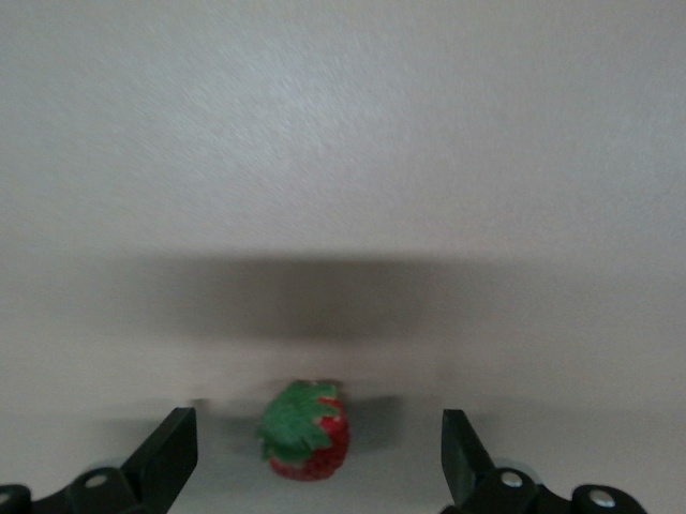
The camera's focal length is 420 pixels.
What distance lies between the strawberry and the tips of the gripper? Roughly is fine. Write numbers in words. Three centimetres.
